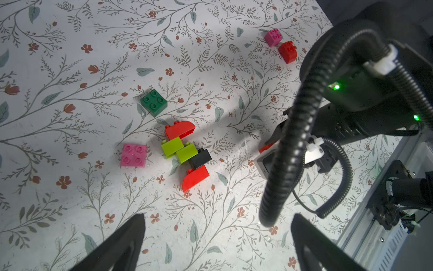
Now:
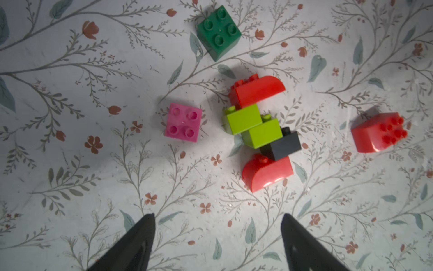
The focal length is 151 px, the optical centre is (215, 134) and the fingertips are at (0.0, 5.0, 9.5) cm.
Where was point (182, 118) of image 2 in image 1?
[132, 152]
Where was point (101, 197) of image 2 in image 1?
[66, 224]
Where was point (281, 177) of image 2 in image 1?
[202, 180]
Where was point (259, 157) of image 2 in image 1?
[188, 171]
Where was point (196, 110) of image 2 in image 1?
[141, 145]
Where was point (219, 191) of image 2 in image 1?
[165, 202]
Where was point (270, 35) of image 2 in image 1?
[187, 100]
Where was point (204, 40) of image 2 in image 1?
[146, 106]
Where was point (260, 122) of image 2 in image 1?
[182, 146]
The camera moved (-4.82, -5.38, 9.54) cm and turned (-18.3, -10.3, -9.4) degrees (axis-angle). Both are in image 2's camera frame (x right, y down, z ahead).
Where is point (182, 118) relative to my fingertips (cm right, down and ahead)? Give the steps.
In image 1: (132, 152)
Lens distortion: small, but non-square pixels can throw off triangulation
Depth: about 14.7 cm
Right of the camera = (x - centre x) * depth / focal length = (182 - 215) * 14.7 / 151 = -3.2 cm
Down from the camera = (y - centre y) * depth / focal length = (118 - 134) * 14.7 / 151 = -1.6 cm
Offset = (right, down, depth) - fingertips = (-3.2, -1.6, 14.7) - (0.0, 5.0, 9.5) = (-3.2, -6.6, 5.2) cm
Between the fingers? no
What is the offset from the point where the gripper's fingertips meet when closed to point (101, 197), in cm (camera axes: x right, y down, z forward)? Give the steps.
In image 1: (66, 224)
Lens distortion: small
With the camera's turn undone = (66, 224) rotated by (18.3, 10.3, 9.4) degrees = (116, 143)
Parallax in y = 143 - 197 = -54 px
Pixels from centre = 143 - 134 = 9 px
Depth = (focal length * move down - pixels from centre * move ahead) / parallax = (151 * (-5.38) - 9 * 9.54) / (-54) = (-812.38 - 85.86) / (-54) = -898.24 / (-54) = 16.6 cm
Right of the camera: about -12.6 cm
Down from the camera: about 6.4 cm
Offset = (right, down, depth) - fingertips = (-12.6, 6.4, 16.6) - (0.0, 5.0, 9.5) = (-12.6, 1.4, 7.1) cm
Between the fingers? no
